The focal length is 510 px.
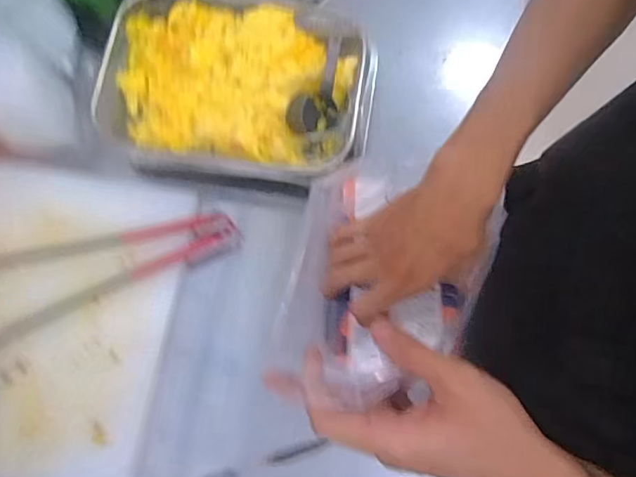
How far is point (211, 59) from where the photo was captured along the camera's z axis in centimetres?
62.6

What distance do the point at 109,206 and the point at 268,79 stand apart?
23.7 cm

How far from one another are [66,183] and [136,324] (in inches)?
7.41

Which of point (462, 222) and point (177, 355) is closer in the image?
point (462, 222)

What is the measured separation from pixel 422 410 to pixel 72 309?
450 mm

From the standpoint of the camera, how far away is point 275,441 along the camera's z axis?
0.553m

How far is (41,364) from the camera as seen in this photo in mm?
572

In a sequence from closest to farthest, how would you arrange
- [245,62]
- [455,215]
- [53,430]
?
[455,215], [53,430], [245,62]

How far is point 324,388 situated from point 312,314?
0.290m

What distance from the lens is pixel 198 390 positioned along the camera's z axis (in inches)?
22.07

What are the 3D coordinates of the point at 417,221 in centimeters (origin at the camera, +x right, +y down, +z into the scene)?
(7.7, -1.2, 38.2)

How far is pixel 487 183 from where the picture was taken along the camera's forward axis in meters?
0.370

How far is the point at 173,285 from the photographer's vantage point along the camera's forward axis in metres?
0.600

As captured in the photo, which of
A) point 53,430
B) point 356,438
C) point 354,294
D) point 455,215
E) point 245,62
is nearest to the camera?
point 356,438

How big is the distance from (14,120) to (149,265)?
21.5 centimetres

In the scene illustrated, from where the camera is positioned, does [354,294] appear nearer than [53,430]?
Yes

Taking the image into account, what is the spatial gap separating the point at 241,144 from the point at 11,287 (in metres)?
0.296

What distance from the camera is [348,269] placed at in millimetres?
433

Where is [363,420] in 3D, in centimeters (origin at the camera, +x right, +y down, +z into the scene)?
(2.7, 10.3, 28.3)

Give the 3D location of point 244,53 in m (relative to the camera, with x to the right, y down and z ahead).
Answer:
(-0.083, -0.216, 0.621)

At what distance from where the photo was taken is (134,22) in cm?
65.3

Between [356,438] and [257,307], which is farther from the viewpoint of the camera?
[257,307]

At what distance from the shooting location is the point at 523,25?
35.6 centimetres
